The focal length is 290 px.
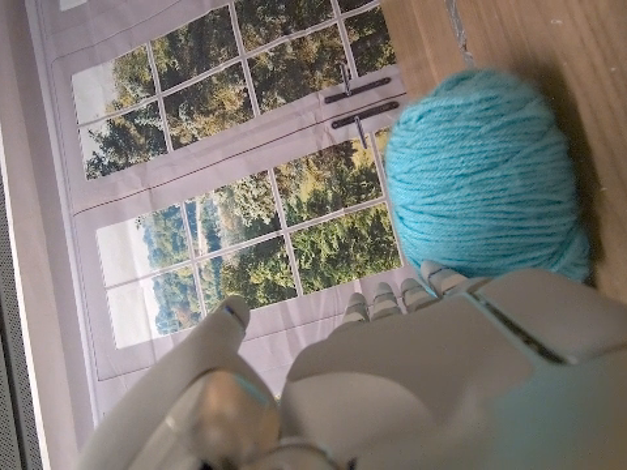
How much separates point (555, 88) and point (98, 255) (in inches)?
30.30

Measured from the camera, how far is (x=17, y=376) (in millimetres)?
1187

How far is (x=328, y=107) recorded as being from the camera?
0.55m

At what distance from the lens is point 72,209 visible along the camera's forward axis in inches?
26.11

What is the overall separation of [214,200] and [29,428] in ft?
4.26

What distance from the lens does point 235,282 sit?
1.878 feet

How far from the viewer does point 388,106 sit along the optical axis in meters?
0.53

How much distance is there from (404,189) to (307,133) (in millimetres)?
412

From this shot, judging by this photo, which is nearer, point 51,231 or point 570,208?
point 570,208

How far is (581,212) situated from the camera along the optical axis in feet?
0.52

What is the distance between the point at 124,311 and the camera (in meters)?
0.62

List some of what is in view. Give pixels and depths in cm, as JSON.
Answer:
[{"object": "teal yarn ball", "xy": [481, 170], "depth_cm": 14.9}]

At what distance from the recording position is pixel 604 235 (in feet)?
0.49

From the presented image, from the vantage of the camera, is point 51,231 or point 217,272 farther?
point 51,231

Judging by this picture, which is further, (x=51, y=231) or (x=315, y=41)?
(x=51, y=231)

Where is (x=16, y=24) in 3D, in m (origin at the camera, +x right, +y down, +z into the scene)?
(-0.705, -0.461, 0.751)

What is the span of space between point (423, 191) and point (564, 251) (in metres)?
0.08

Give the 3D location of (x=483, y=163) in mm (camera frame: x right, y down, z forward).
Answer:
(90, -34, 148)
